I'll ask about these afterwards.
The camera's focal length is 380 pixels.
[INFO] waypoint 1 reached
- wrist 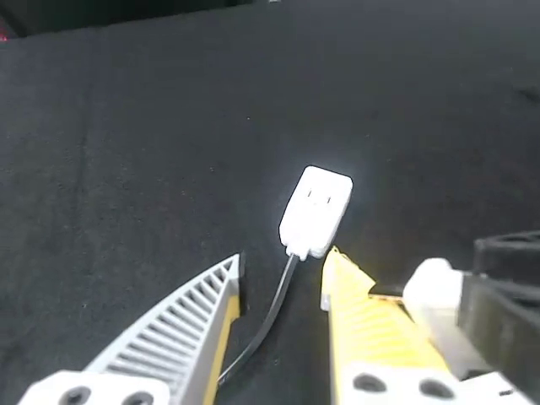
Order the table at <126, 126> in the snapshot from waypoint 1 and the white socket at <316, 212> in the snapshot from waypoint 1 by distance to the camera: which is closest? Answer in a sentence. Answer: Out of the table at <126, 126> in the snapshot from waypoint 1 and the white socket at <316, 212> in the snapshot from waypoint 1, closest to the camera is the white socket.
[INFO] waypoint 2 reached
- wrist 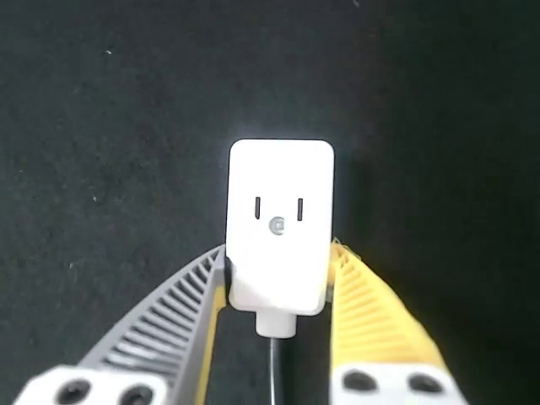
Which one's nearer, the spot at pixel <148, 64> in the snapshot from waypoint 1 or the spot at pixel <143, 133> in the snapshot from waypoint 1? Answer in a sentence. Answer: In the depth comparison of the spot at pixel <148, 64> in the snapshot from waypoint 1 and the spot at pixel <143, 133> in the snapshot from waypoint 1, the closer one is the spot at pixel <143, 133> in the snapshot from waypoint 1.
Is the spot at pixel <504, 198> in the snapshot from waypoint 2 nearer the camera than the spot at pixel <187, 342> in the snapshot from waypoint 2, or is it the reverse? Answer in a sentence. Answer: In the comparison between the spot at pixel <504, 198> in the snapshot from waypoint 2 and the spot at pixel <187, 342> in the snapshot from waypoint 2, the closer to the camera is the spot at pixel <187, 342> in the snapshot from waypoint 2.
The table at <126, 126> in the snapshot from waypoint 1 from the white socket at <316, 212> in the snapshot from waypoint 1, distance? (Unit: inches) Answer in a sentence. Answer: Going straight from the table at <126, 126> in the snapshot from waypoint 1 to the white socket at <316, 212> in the snapshot from waypoint 1 covers 7.8 in.
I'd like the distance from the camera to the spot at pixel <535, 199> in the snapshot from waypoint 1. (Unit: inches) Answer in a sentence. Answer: The range from the camera to the spot at pixel <535, 199> in the snapshot from waypoint 1 is 10.9 in.
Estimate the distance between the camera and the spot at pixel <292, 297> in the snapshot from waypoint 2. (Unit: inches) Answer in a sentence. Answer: Measured from the camera, the spot at pixel <292, 297> in the snapshot from waypoint 2 is 4.4 in away.
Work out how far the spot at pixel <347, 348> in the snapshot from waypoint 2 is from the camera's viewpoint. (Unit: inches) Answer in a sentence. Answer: The estimated depth of the spot at pixel <347, 348> in the snapshot from waypoint 2 from the camera is 3.4 in.
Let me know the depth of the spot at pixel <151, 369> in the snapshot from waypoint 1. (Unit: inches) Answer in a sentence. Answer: The spot at pixel <151, 369> in the snapshot from waypoint 1 lies at roughly 3.2 in from the camera.
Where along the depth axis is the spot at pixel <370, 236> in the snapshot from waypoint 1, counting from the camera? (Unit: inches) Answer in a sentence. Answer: The z-distance from the camera to the spot at pixel <370, 236> in the snapshot from waypoint 1 is 10.2 in.
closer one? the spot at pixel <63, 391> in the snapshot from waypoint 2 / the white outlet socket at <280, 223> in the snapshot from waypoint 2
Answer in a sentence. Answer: Out of the spot at pixel <63, 391> in the snapshot from waypoint 2 and the white outlet socket at <280, 223> in the snapshot from waypoint 2, closest to the camera is the spot at pixel <63, 391> in the snapshot from waypoint 2.
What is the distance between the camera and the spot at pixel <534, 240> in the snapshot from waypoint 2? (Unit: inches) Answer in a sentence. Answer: In camera coordinates, the spot at pixel <534, 240> in the snapshot from waypoint 2 has a depth of 4.6 in.
